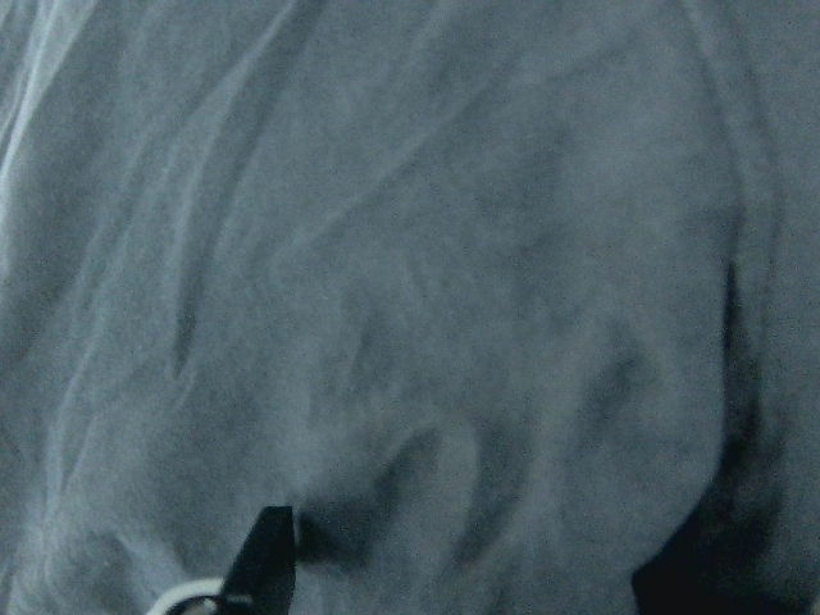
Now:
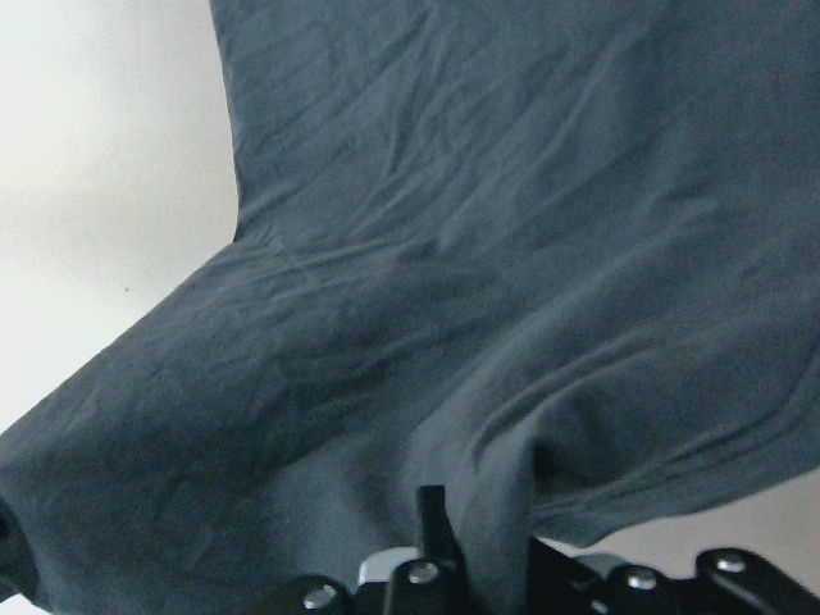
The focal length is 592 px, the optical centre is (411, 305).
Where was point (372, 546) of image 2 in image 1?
out of view
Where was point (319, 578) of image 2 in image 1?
on the gripper
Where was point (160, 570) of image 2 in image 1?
out of view
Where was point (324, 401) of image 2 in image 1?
out of view
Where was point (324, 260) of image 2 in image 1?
out of view
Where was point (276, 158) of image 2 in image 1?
out of view
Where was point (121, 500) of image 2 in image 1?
out of view
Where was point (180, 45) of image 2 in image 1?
out of view
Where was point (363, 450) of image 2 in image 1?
out of view
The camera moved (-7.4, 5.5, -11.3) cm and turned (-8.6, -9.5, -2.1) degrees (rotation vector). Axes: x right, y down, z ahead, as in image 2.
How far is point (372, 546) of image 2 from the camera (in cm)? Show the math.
In image 1: out of view, so can't triangulate
Estimated depth ≈ 21.1 cm
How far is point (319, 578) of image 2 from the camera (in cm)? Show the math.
In image 1: it moves with the camera, so can't triangulate
Estimated depth ≈ 11.5 cm
